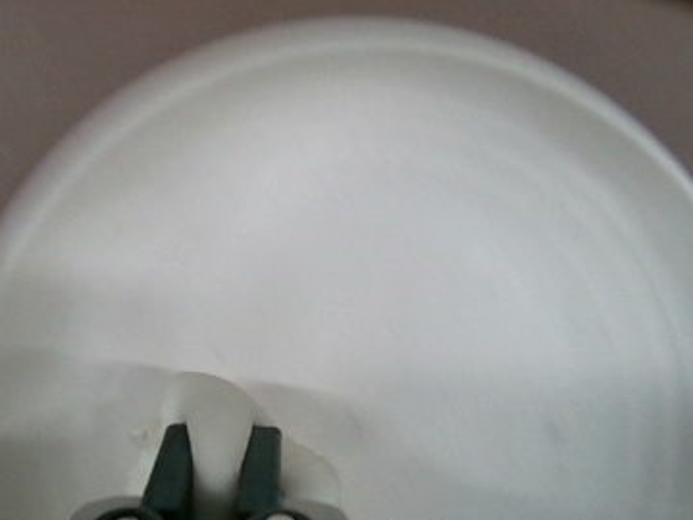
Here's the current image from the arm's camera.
**Can you tell how far pixel x=179, y=70 is from the camera? [centimeters]**
18.6

**In this picture, how far from the camera is pixel x=112, y=212? [centimeters]**
18.5

**Estimate the camera's range to the bun near x=210, y=415. [centimeters]**
16.8

**Looking at this photo, what's the depth of pixel x=66, y=428? [centimeters]**
18.6

**Roughly how far is pixel x=366, y=143 from pixel x=66, y=428 in the actual scene? [centimeters]**
10.7

**Depth to pixel x=143, y=191, please. [centimeters]**
18.7

